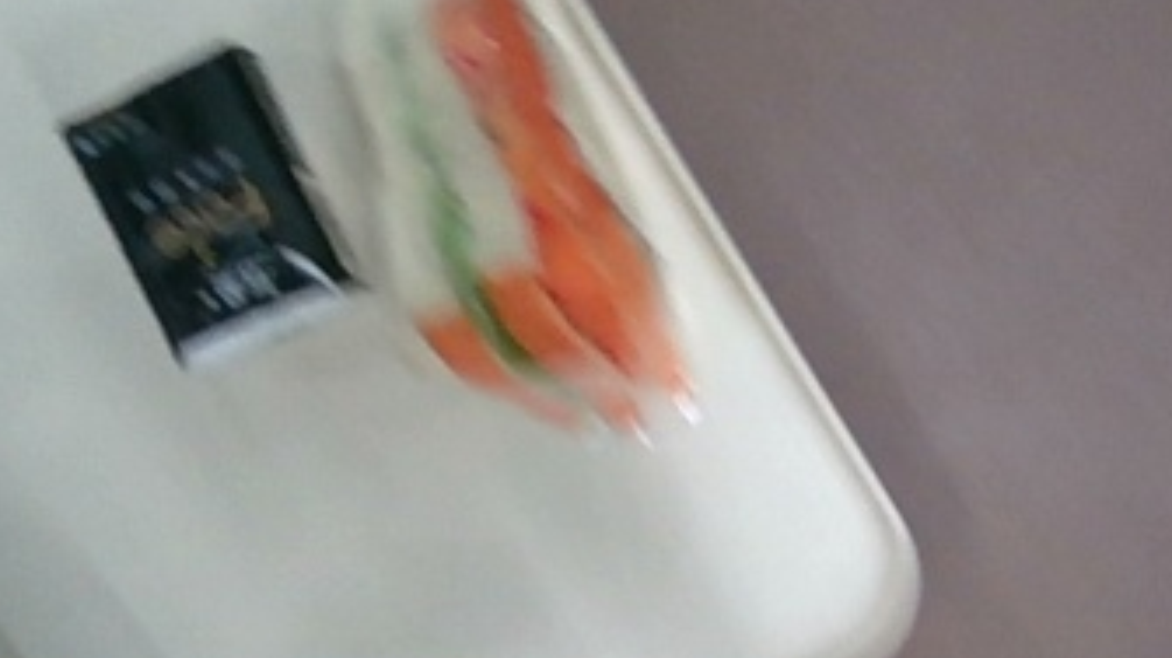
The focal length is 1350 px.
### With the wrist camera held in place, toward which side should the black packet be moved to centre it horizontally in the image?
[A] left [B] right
B

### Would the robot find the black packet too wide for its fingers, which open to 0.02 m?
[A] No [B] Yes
B

